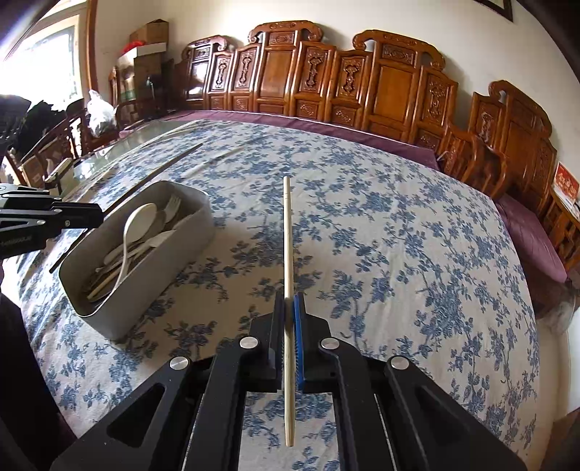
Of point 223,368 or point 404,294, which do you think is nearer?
point 223,368

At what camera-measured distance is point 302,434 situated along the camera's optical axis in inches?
5.14

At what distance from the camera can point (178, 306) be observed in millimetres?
208

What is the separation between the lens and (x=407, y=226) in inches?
12.49

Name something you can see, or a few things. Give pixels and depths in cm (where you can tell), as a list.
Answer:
- grey bin (170, 261): 21.6 cm
- pale chopstick (288, 232)
- fork (174, 204): 29.5 cm

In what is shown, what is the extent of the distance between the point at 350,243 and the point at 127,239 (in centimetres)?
28.5

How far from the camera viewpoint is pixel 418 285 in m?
0.239

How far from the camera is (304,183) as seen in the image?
0.386 metres

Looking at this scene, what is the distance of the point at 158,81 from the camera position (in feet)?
3.919

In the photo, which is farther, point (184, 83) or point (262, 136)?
point (184, 83)

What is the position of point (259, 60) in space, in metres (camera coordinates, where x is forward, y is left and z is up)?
(1.070, 0.190, 1.194)

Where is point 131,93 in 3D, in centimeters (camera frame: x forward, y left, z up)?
(118.2, 131.2, 126.1)

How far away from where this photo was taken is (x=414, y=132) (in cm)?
93.4

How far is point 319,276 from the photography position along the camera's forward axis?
0.245 metres

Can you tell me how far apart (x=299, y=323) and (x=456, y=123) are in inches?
52.49

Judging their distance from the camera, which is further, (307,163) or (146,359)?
(307,163)

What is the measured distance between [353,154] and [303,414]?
20.79 inches

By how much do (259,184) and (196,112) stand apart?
1.409 metres
